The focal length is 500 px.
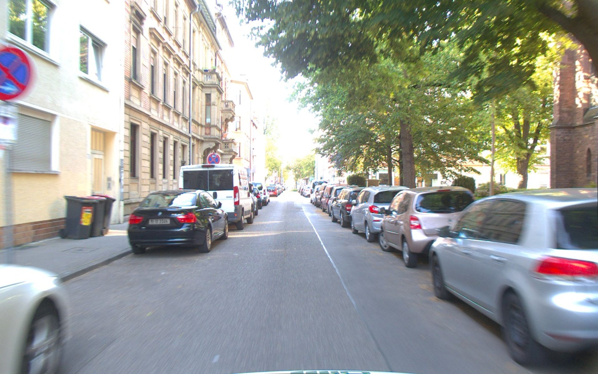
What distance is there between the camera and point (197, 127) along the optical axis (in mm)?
33687

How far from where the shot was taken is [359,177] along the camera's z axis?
1908 inches

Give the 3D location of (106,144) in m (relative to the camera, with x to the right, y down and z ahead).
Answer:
(-6.91, -1.33, 17.57)

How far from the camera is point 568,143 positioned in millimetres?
32393

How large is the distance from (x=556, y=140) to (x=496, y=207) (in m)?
30.6

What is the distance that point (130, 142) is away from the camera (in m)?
18.9

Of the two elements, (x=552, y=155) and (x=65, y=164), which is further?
(x=552, y=155)

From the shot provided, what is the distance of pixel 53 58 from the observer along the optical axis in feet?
42.8

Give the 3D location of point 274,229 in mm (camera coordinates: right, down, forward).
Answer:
(-1009, 1474, 17201)

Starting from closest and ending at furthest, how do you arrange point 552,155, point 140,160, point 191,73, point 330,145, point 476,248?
point 476,248 < point 140,160 < point 191,73 < point 552,155 < point 330,145

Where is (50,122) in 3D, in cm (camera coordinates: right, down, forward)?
(-644, -148, 1281)

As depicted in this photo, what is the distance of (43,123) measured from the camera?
497 inches

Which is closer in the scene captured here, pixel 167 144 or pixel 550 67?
pixel 550 67

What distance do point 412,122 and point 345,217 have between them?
36.1 feet

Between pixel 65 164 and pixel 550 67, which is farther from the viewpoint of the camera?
pixel 550 67

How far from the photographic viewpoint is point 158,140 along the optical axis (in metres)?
23.6

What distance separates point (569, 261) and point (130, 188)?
56.5ft

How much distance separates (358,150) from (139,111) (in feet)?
77.8

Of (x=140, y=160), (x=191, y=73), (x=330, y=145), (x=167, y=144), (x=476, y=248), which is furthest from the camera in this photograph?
(x=330, y=145)

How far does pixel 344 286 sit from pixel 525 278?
11.6ft

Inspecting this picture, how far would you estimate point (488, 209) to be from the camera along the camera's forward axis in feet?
18.6

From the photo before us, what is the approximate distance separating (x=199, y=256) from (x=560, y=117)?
2910 centimetres

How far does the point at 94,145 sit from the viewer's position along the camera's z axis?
1664cm
